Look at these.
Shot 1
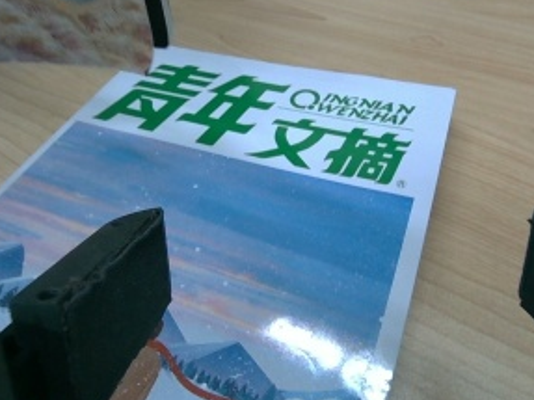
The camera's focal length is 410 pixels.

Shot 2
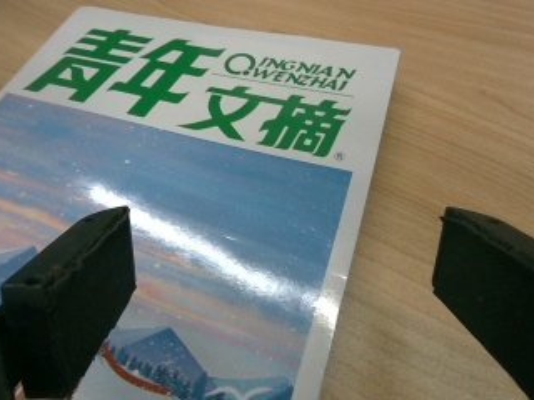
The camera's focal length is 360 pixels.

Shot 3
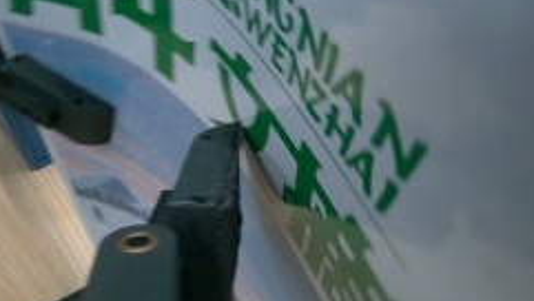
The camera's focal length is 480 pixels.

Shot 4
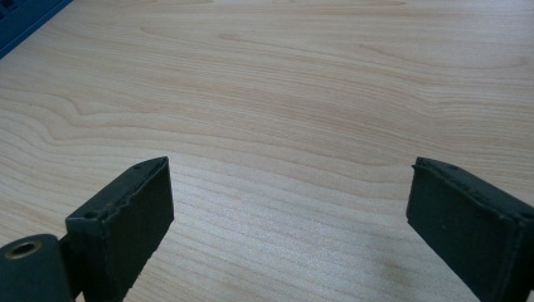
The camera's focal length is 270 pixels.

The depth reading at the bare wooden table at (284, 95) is 18 centimeters.
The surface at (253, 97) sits 19 centimeters from the camera.
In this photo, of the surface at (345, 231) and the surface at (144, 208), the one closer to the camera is the surface at (144, 208).
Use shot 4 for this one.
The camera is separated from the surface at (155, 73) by 22 centimeters.
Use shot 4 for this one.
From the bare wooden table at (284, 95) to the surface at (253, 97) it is 2 centimeters.
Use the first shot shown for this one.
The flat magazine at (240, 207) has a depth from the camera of 17 centimeters.
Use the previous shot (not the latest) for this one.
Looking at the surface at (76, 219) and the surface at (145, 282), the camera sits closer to the surface at (145, 282).
